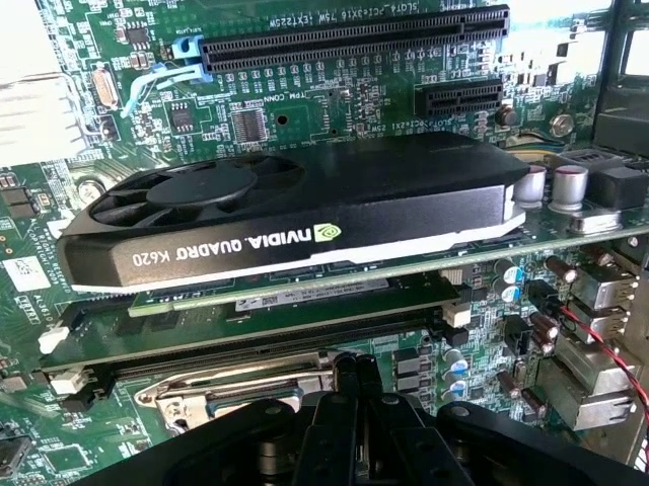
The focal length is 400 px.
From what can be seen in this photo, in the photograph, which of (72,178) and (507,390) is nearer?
(72,178)

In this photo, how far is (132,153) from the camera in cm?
12.7

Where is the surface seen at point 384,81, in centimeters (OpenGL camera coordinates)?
(1.9, 5.3, -12.7)

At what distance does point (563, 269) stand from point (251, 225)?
0.462 ft

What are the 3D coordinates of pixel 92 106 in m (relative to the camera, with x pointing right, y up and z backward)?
(-0.070, 0.043, -0.119)

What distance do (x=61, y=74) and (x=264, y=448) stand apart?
11.3 centimetres

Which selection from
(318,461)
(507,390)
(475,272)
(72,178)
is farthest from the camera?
(507,390)

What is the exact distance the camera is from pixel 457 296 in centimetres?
12.9

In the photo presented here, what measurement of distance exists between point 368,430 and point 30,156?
0.121 m

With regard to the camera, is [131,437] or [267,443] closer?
[267,443]

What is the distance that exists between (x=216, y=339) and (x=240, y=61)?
0.082 metres

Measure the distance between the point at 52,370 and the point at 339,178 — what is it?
0.352ft

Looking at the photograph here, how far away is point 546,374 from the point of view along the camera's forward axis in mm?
194

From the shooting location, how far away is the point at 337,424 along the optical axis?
0.090 m

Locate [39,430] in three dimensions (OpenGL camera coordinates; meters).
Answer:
(-0.125, -0.080, -0.173)

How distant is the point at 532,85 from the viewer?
0.134 meters

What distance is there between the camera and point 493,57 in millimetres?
128

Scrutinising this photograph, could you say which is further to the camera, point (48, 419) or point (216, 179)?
point (48, 419)

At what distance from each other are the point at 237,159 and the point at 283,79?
0.032m

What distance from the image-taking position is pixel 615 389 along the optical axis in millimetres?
168

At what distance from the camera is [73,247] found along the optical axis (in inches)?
2.72

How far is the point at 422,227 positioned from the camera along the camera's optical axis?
0.073m

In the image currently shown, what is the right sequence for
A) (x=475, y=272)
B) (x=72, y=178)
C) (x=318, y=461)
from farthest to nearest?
(x=475, y=272) → (x=72, y=178) → (x=318, y=461)
